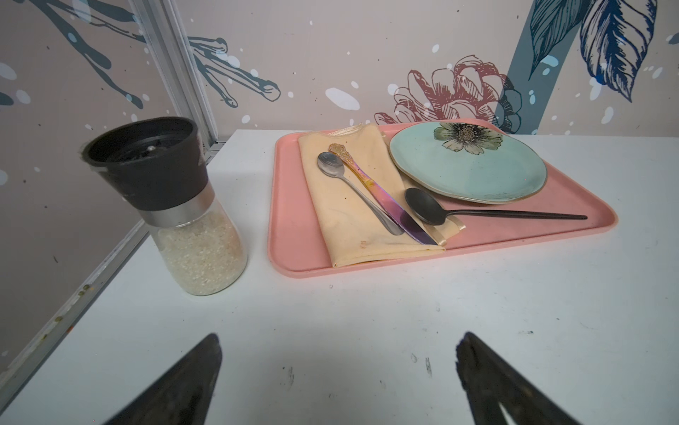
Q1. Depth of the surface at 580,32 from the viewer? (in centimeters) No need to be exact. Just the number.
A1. 37

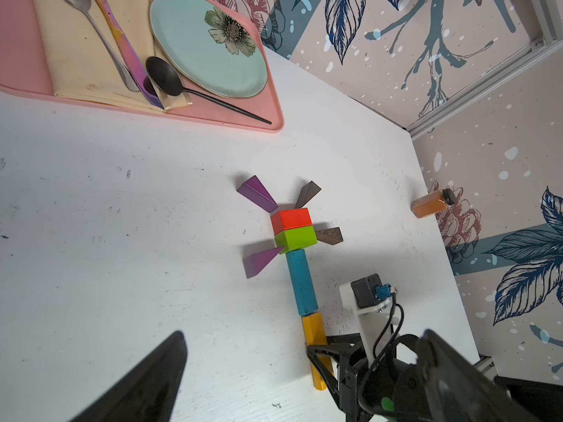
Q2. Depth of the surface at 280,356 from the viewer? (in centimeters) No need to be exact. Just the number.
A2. 33

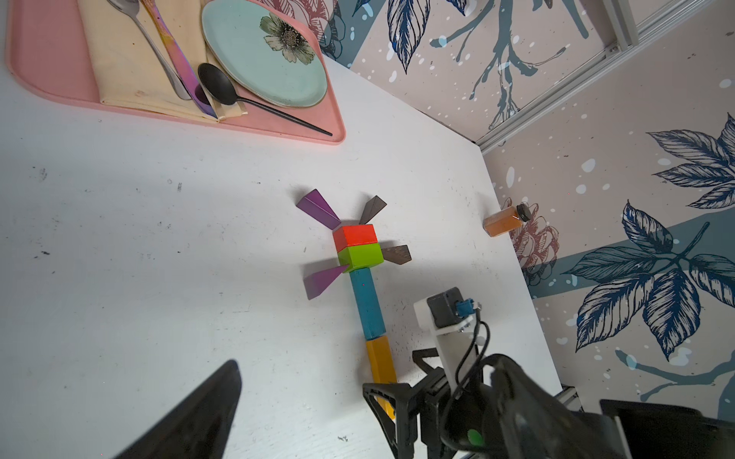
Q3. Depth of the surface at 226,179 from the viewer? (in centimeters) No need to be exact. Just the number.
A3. 32

